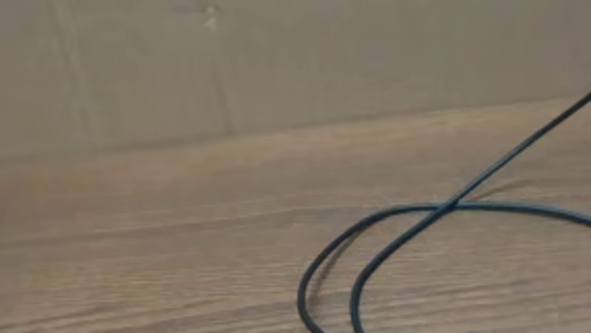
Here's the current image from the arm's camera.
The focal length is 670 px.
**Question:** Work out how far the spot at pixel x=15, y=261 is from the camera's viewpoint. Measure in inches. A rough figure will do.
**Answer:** Approx. 20 in

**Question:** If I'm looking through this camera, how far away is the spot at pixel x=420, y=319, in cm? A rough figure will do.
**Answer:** Approx. 38 cm

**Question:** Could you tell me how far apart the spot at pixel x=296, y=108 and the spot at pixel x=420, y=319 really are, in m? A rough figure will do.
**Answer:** Approx. 0.31 m

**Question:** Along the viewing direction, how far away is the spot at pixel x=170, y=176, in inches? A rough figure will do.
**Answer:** Approx. 24 in

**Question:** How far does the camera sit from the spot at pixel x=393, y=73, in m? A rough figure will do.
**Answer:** Approx. 0.61 m

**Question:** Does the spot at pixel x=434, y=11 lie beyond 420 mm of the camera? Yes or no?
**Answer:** Yes

